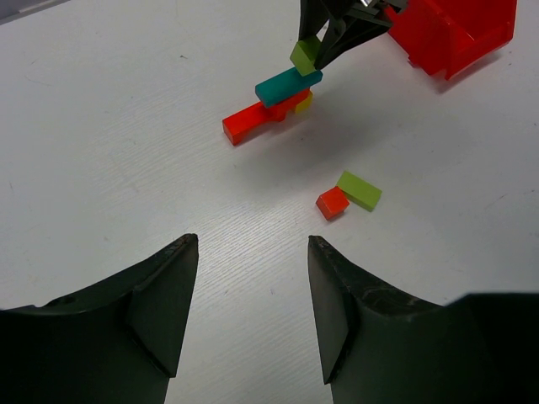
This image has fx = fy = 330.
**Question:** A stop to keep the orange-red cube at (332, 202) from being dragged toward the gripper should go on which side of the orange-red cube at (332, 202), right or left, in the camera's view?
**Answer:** left

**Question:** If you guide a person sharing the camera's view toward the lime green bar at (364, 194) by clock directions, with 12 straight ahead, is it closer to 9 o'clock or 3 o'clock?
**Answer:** 3 o'clock

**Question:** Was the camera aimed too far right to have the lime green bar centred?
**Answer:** no

